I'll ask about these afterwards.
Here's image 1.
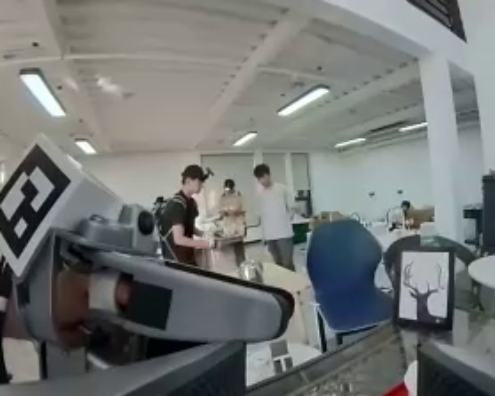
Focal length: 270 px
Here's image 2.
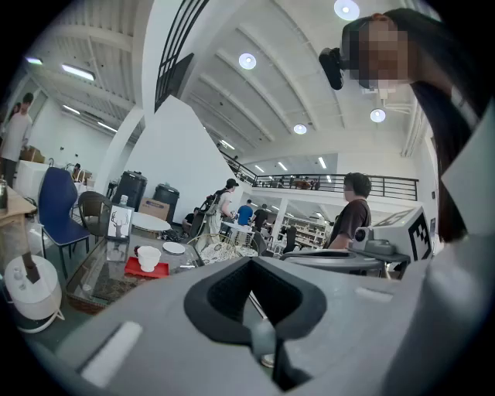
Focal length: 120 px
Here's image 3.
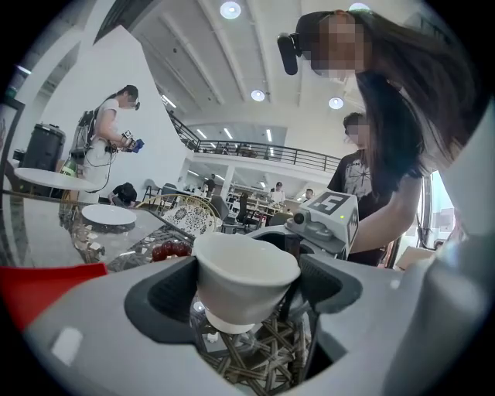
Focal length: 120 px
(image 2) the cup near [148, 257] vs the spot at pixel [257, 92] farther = the spot at pixel [257, 92]
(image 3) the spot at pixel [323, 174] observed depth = 4.0 m
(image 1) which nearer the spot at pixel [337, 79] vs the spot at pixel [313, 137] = the spot at pixel [337, 79]
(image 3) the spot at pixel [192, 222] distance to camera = 0.7 m
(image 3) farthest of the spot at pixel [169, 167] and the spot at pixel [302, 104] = the spot at pixel [302, 104]
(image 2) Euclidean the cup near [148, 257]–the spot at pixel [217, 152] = 3.8 m
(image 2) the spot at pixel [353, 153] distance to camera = 3.3 m
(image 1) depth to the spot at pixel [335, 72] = 3.2 m
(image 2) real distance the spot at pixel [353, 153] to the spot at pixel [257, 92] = 4.4 m
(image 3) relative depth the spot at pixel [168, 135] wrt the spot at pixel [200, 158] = -2.5 m
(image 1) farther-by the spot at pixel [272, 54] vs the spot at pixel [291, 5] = 0.8 m
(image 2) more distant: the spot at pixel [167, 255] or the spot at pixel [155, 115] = the spot at pixel [155, 115]
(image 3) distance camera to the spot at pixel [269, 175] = 4.8 m
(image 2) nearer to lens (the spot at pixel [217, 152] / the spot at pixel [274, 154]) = the spot at pixel [217, 152]
